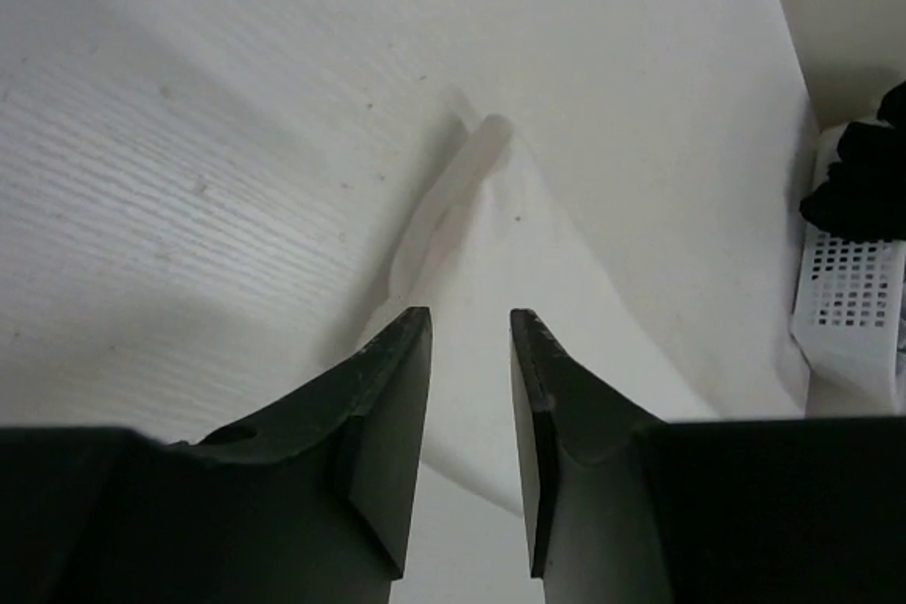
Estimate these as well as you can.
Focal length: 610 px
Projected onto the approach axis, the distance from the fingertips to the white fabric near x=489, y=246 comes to 75mm.
